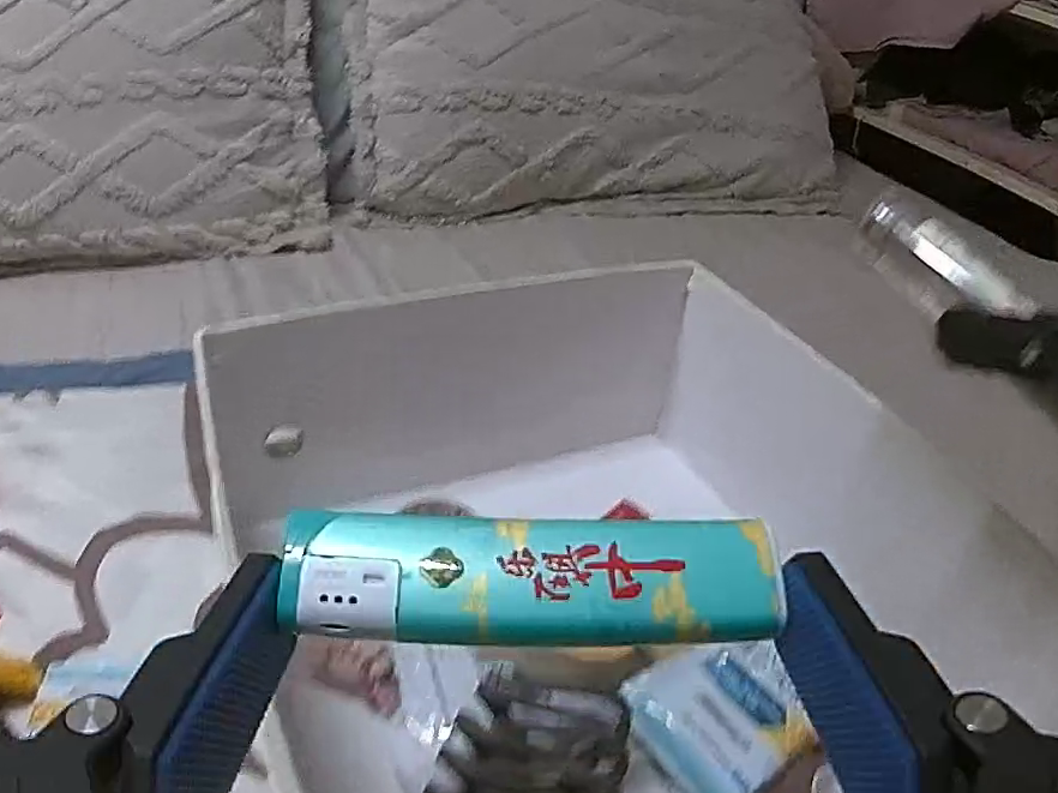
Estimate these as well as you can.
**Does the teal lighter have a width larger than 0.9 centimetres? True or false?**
True

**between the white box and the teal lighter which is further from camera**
The white box lies farther out.

